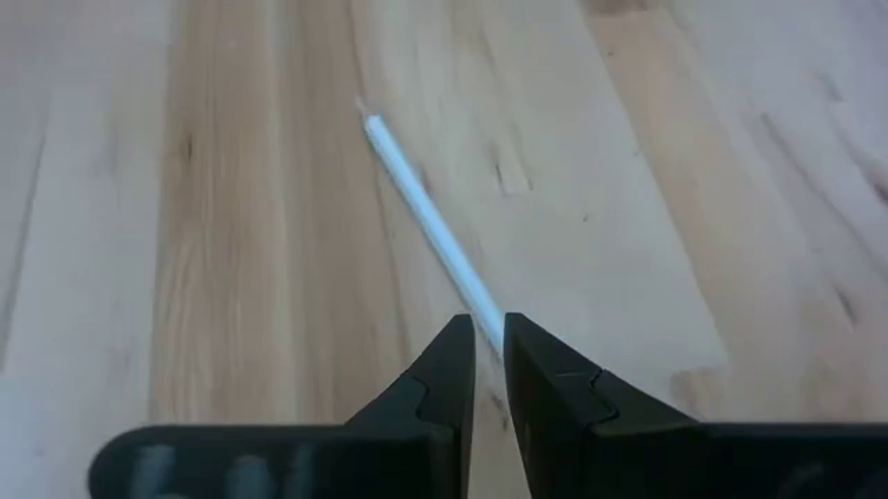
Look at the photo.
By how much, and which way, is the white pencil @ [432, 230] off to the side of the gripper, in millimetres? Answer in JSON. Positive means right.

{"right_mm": -15}

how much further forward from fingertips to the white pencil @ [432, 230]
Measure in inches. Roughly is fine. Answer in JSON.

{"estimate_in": 2}

